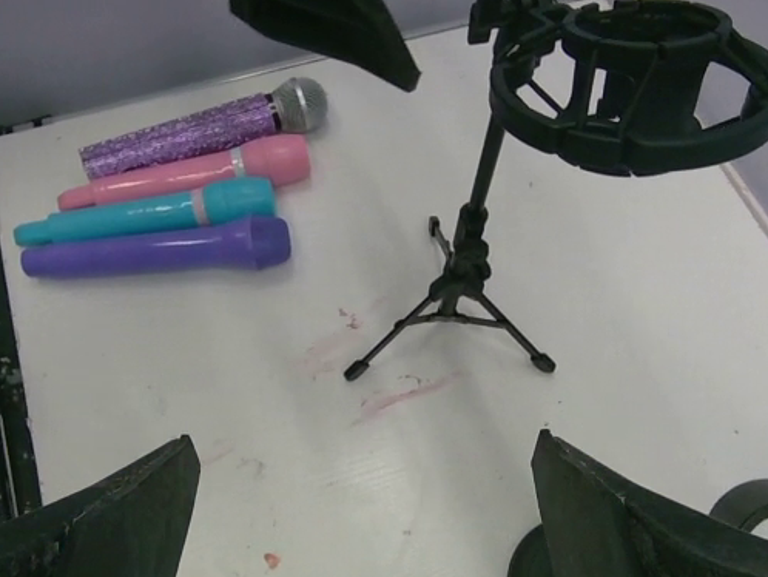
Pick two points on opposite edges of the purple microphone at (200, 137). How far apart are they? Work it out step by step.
True span ≈ 24.0 cm
Endpoints: (86, 175), (326, 96)
Apparent span = sqrt((326 - 86)^2 + (175 - 96)^2) = 253 px
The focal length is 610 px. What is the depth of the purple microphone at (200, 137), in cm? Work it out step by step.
Distance = focal length * true span / apparent span = 610 * 24.0 / 253 = 57.9 cm
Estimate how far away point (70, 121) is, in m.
0.614
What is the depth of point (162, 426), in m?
0.502
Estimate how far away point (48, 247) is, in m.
0.527
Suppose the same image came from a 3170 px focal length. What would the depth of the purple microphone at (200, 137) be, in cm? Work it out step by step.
Distance = focal length * true span / apparent span = 3170 * 24.0 / 253 = 300.7 cm
